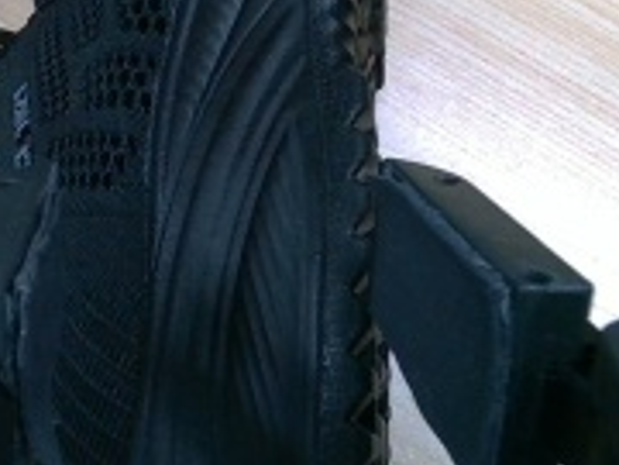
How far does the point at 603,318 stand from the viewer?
0.214 meters

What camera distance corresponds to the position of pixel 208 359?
12.1cm

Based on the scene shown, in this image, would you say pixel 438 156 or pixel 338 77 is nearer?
pixel 338 77

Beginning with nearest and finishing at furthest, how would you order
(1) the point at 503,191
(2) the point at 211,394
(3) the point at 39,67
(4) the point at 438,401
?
(4) the point at 438,401 < (2) the point at 211,394 < (3) the point at 39,67 < (1) the point at 503,191

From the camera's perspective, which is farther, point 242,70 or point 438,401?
point 242,70

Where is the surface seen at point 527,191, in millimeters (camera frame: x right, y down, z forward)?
(60, -12, 226)

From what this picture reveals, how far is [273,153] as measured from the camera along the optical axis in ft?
0.419

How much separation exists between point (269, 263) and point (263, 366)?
1.6 cm

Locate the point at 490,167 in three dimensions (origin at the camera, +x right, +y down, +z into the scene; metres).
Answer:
(0.050, -0.019, 0.228)

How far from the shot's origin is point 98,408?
0.128 metres

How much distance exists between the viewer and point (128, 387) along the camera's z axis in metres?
0.126

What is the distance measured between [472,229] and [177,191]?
2.32 inches

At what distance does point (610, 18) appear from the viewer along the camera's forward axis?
0.251 m

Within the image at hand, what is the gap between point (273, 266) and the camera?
0.399 ft

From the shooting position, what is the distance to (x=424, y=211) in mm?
91

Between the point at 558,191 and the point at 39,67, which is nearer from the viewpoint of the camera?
the point at 39,67

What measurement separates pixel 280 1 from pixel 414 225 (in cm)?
6.5

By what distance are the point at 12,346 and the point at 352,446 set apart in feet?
0.197

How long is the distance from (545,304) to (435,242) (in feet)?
0.049

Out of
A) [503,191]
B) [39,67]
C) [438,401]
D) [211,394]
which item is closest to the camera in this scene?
[438,401]

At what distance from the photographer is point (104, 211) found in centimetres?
13.2

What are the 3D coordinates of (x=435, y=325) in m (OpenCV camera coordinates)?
(0.013, 0.010, 0.089)
